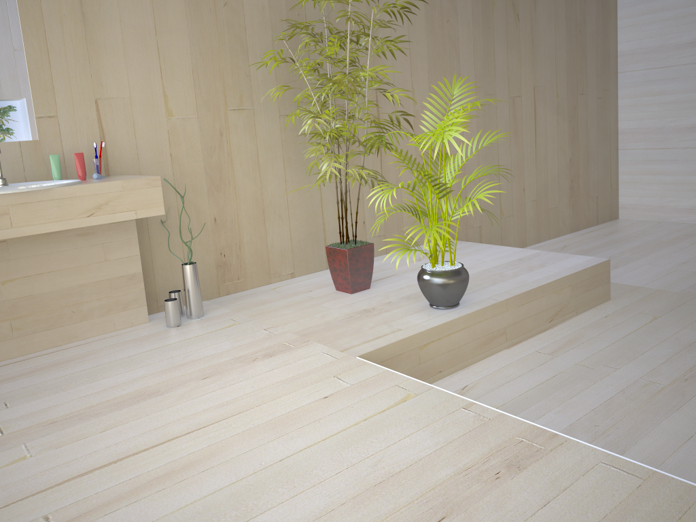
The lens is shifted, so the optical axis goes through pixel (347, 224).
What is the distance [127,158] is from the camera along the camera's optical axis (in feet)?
10.3

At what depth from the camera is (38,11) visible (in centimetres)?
284

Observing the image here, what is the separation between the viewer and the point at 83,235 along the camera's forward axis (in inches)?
115

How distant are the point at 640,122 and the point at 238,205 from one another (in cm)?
461

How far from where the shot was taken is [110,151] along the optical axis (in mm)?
3098

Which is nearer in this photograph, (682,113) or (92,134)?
(92,134)

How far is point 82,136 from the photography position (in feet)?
9.86

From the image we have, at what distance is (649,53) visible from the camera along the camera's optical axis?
19.8 feet

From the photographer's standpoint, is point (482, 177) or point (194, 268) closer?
point (194, 268)

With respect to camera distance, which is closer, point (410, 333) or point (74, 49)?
point (410, 333)

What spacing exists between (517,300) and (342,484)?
183cm

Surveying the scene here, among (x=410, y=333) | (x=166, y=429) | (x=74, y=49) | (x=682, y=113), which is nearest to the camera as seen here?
(x=166, y=429)

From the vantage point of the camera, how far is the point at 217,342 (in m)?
2.76

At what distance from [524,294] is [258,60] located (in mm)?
2039

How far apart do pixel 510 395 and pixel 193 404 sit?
1.33 meters

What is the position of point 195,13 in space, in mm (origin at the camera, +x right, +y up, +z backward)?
(-845, 1168, -3332)

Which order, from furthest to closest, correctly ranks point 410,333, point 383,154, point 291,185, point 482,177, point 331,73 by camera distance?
point 482,177 > point 383,154 > point 291,185 > point 331,73 > point 410,333

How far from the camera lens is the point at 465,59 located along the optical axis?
4.78 metres

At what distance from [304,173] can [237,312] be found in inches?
42.8

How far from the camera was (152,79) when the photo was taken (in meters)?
3.21

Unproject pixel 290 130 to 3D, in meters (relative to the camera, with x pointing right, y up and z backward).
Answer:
(-0.36, 0.60, -3.78)

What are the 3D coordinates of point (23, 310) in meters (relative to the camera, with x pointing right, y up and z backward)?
(-1.50, -0.40, -2.77)

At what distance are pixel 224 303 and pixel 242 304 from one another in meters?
0.12
